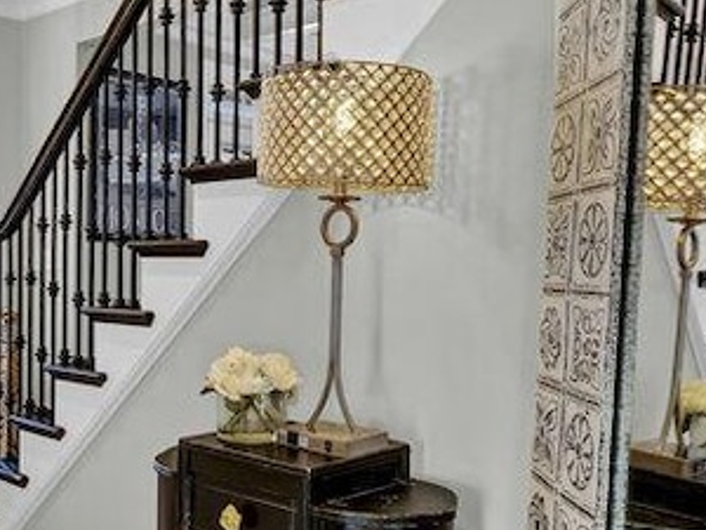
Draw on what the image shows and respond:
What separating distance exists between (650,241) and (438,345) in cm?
85

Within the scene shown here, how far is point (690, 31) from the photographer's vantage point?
1072 mm

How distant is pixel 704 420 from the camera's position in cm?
100

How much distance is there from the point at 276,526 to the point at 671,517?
2.65 ft

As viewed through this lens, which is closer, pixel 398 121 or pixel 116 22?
pixel 398 121

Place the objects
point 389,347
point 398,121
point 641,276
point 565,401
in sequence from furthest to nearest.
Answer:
point 389,347
point 398,121
point 565,401
point 641,276

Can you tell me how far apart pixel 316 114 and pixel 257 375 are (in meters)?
0.58

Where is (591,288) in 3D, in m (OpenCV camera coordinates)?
(0.32, 0.03, 1.16)

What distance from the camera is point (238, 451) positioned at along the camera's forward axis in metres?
1.71

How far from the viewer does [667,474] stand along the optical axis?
3.51 ft

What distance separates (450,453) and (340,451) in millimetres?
285

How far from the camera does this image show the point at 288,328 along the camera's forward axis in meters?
2.16

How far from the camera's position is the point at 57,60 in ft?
15.2

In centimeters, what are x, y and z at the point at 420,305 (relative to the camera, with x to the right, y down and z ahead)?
(15, 9, 190)

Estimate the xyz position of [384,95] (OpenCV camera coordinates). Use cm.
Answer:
(6, -32, 160)

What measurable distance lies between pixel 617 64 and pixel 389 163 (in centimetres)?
60

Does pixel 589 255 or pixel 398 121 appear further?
pixel 398 121

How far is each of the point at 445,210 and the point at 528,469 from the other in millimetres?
572

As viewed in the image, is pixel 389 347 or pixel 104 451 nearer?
pixel 389 347

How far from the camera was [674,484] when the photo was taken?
1075 mm

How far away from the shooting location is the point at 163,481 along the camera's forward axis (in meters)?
1.97

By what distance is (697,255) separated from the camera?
3.45 ft

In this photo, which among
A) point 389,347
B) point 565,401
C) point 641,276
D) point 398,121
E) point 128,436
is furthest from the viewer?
point 128,436
